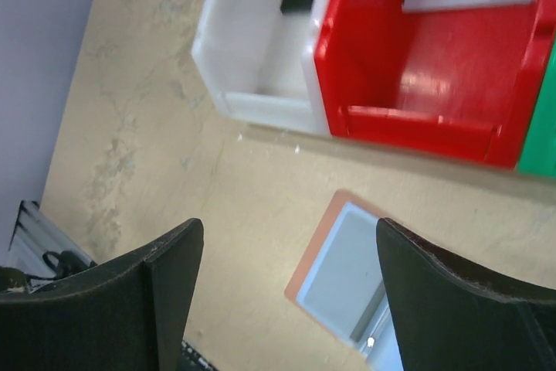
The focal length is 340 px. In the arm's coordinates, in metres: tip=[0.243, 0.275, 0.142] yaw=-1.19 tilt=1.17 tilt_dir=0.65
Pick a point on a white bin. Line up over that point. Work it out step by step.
White bin: at (255, 42)
Where the gripper would land: (381, 237)
Error right in the image ~ -0.100 m
Error up in the image ~ 0.183 m
Image right, in the arm's axes = (cos(yaw), sin(yaw)) = (cos(-1.19), sin(-1.19)) = (0.372, -0.928)
Image up, in the arm's axes = (-sin(yaw), cos(yaw)) = (0.928, 0.372)
Move = error right * image right + error up * image up = -0.100 * (0.372, -0.928) + 0.183 * (0.928, 0.372) = (0.133, 0.161) m
Target = tip + move = (0.243, 0.275) + (0.133, 0.161) = (0.376, 0.436) m
Distance to move = sqrt(0.133**2 + 0.161**2) = 0.209 m
Lined up to begin with (within 0.02 m)? 0.209 >= 0.02, so no
